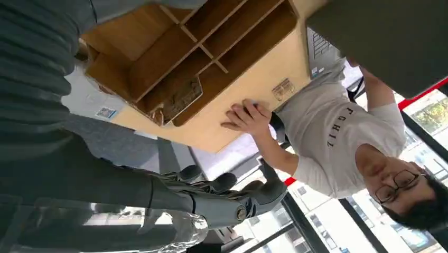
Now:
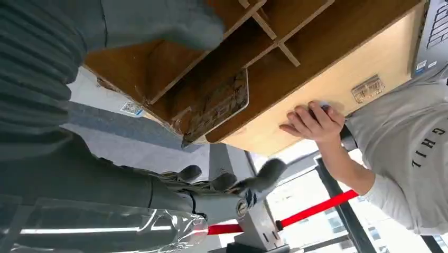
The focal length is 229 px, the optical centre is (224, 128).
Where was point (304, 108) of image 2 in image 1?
[238, 106]
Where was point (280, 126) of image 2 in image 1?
[222, 124]
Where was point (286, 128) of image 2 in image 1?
[227, 125]
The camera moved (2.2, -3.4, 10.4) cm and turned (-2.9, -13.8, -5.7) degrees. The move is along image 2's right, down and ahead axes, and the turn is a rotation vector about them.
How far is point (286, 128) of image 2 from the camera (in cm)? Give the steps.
In image 1: (227, 125)
Lens distortion: small
Without the rotation = (227, 125) rotated by (2.9, 13.8, 5.7) degrees = (284, 116)
Parallax in y = 116 − 128 = -12 px
Pixels from centre = 116 − 128 = -12 px
Depth = (focal length × move down − pixels from centre × move ahead) / parallax = (229 × (-3.4) − (-12) × 10.4) / (-12) = (-778.6 − (-124.8)) / (-12) = -653.8 / (-12) = 54.5 cm
